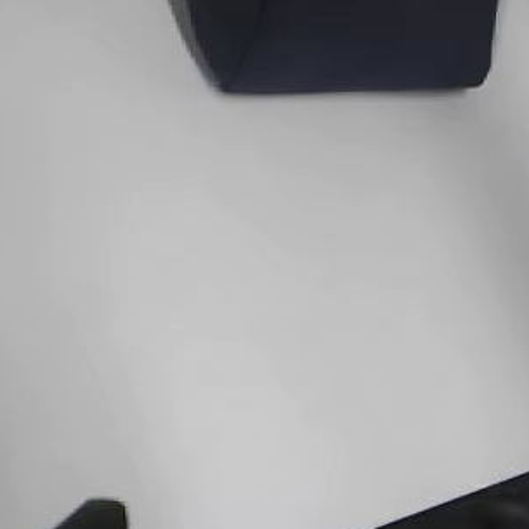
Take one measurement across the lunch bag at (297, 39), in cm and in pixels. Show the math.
Real size ≈ 14.2 cm
Edges: (184, 39), (493, 39)
Size in pixels = 493 − 184 = 309 px
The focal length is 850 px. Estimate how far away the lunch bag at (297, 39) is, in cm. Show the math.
Distance from the camera = focal length × real size / size in pixels = 850 × 14.2 / 309 = 39.1 cm
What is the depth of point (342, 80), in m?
0.390
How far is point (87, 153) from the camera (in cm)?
37.5
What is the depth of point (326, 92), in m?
0.404
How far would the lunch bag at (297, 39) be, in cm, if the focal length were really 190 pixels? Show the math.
Distance from the camera = focal length × real size / size in pixels = 190 × 14.2 / 309 = 8.7 cm
